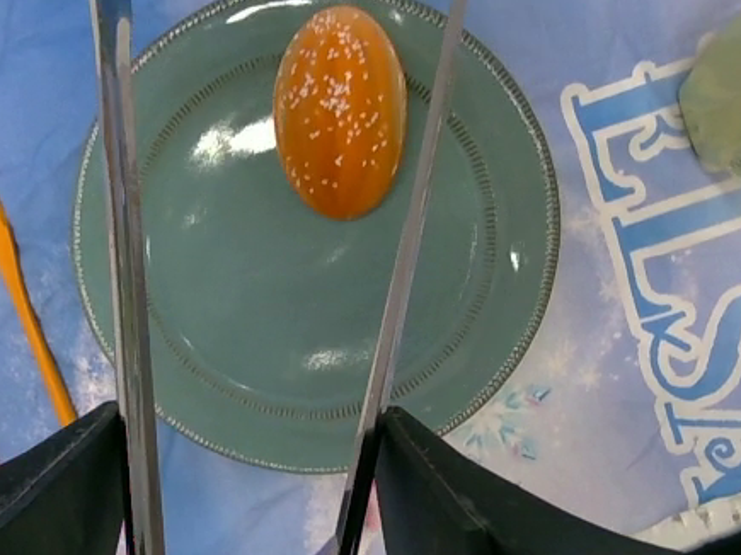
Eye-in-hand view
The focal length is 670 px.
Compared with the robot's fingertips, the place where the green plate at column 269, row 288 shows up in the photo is higher.
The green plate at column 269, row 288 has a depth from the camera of 32 cm.
